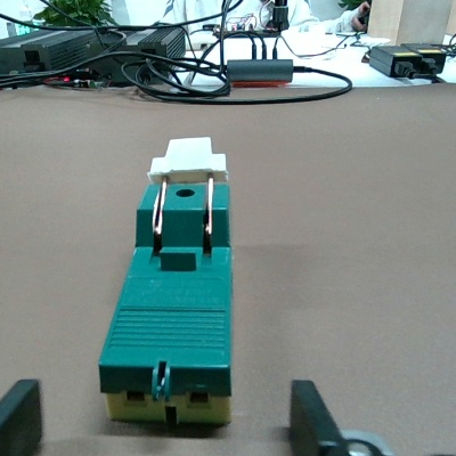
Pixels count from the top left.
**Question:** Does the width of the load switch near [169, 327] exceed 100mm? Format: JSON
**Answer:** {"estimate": false}

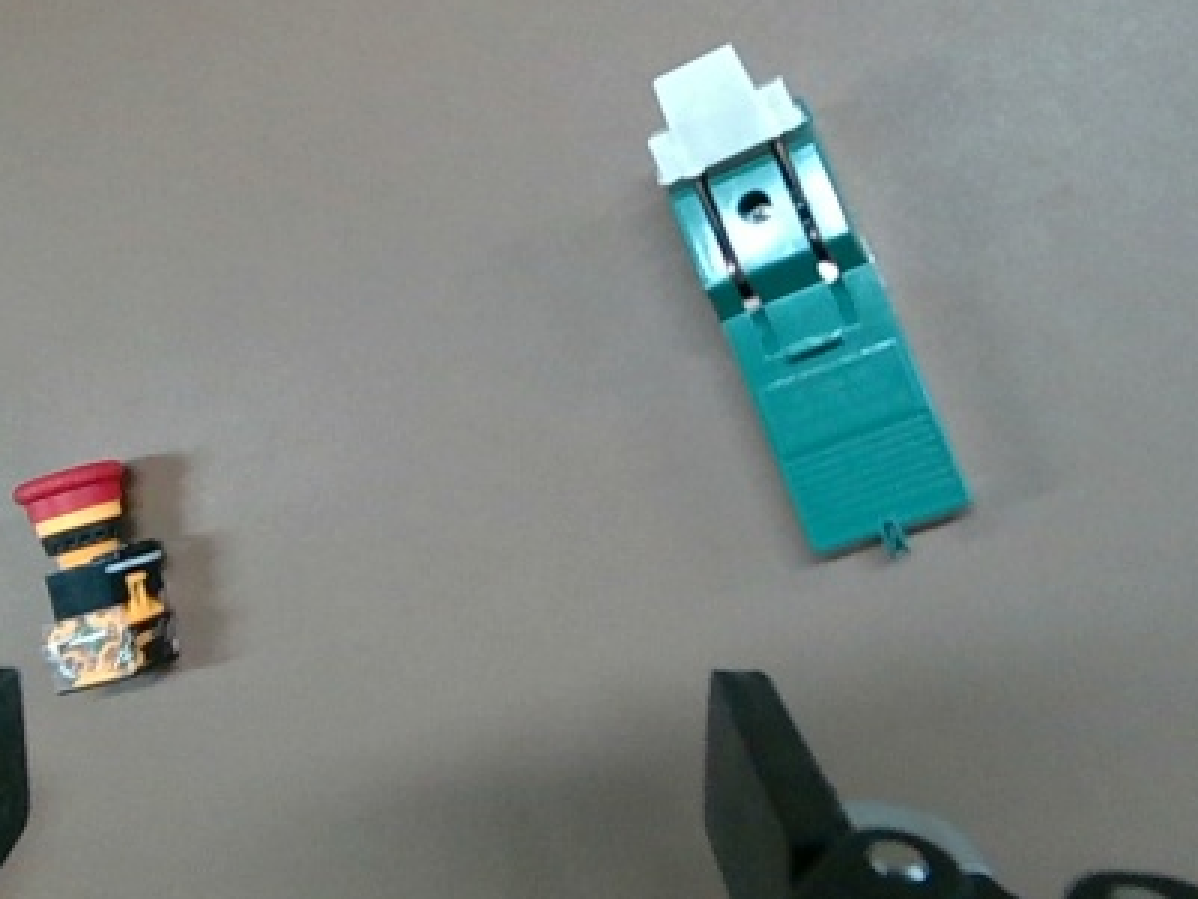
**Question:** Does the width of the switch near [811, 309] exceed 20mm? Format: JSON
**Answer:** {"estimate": true}

